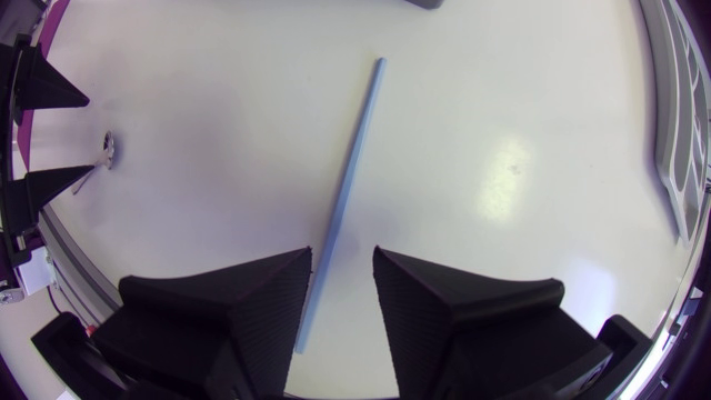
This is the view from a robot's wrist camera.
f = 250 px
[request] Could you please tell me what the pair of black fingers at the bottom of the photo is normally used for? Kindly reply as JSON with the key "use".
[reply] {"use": "gripping and holding objects"}
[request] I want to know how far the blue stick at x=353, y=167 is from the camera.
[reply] It's roughly 12.2 centimetres from the lens.
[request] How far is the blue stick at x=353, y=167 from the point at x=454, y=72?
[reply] The distance is about 7.3 centimetres.
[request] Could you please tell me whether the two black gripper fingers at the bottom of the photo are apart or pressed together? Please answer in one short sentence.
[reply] The two black gripper fingers at the bottom are apart.
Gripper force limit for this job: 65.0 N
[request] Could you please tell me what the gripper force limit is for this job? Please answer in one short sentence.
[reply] The gripper force limit for this job is 65.0 N.
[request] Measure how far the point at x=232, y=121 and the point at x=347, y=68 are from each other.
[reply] My estimate is 6.7 centimetres.
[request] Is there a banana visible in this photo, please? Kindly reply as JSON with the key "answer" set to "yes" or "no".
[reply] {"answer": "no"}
